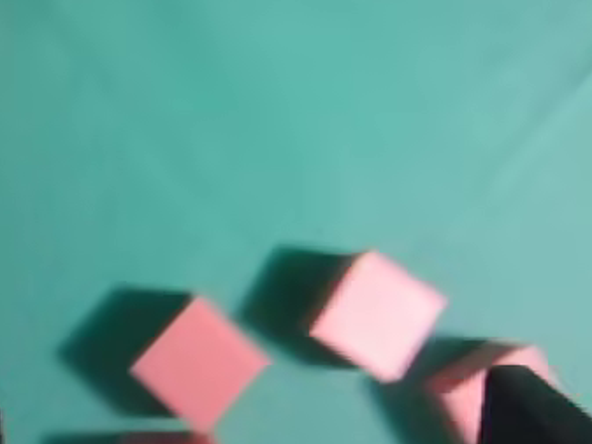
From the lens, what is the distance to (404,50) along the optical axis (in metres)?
0.303

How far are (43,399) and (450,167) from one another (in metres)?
0.159

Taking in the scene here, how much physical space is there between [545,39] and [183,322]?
0.537ft

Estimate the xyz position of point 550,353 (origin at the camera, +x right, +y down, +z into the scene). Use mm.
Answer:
(89, 46, 313)

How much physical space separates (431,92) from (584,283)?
3.40 inches

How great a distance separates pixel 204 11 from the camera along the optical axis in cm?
29.5

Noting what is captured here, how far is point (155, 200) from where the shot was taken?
29.1 cm

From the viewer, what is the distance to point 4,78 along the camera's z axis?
0.287 metres

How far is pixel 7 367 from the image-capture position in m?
0.283

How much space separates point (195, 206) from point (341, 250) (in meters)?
0.053

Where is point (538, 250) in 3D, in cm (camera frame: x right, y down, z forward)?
(8.5, 1.0, 31.1)

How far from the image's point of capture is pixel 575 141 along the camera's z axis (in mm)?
313

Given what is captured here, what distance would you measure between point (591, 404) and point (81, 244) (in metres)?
0.186

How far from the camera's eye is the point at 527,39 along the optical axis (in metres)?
0.310

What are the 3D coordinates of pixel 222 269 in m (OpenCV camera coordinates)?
(-0.025, 0.016, 0.294)

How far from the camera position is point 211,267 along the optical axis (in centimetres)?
29.4

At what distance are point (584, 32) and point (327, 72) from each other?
95mm

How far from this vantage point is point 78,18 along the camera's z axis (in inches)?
11.44
